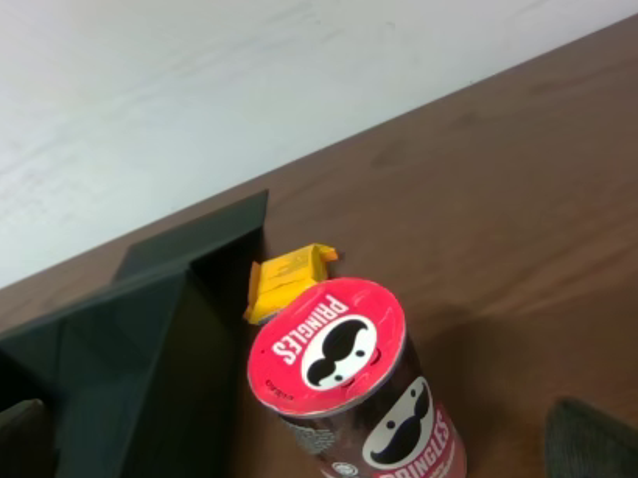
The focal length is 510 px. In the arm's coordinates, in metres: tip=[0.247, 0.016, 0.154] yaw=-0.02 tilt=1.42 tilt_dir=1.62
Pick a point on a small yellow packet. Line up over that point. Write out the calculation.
Small yellow packet: at (283, 276)
Spot straight below the gripper: below the image
Error right in the image ≈ -0.077 m
Error up in the image ≈ 0.262 m
Image right, in the arm's axes = (cos(yaw), sin(yaw)) = (cos(-0.02), sin(-0.02)) = (1.000, -0.020)
Image up, in the arm's axes = (-sin(yaw), cos(yaw)) = (0.020, 1.000)
Move = error right × image right + error up × image up = -0.077 × (1.000, -0.020) + 0.262 × (0.020, 1.000) = (-0.072, 0.264) m
New position = tip + move = (0.247, 0.016) + (-0.072, 0.264) = (0.175, 0.280) m
Distance to move = √((-0.072)² + 0.264²) = 0.274 m
Lined up before the move (within 0.02 m)? 0.274 ≥ 0.02, so no
